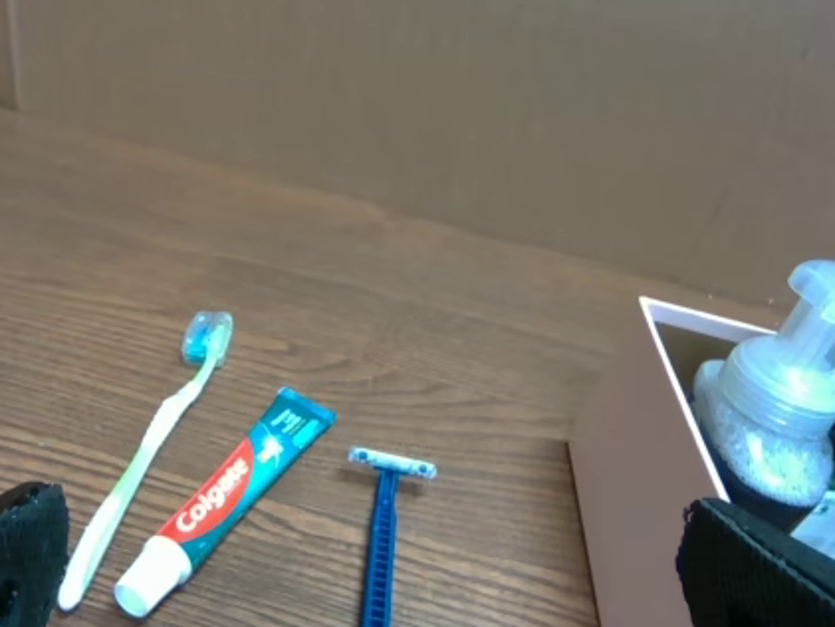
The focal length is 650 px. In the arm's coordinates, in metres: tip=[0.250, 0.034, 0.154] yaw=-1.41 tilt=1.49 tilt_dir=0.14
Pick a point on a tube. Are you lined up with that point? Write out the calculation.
Tube: at (296, 419)
Where the gripper would land, going straight down: below the image
Error right in the image ≈ -0.003 m
Error up in the image ≈ 0.192 m
Image right, in the arm's axes = (cos(yaw), sin(yaw)) = (cos(-1.41), sin(-1.41)) = (0.160, -0.987)
Image up, in the arm's axes = (-sin(yaw), cos(yaw)) = (0.987, 0.160)
Move = error right × image right + error up × image up = -0.003 × (0.160, -0.987) + 0.192 × (0.987, 0.160) = (0.189, 0.034) m
Goal = tip + move = (0.250, 0.034) + (0.189, 0.034) = (0.439, 0.068) m
Length of the move = √(0.189² + 0.034²) = 0.192 m
Lined up (within 0.02 m)? 0.192 ≥ 0.02, so no
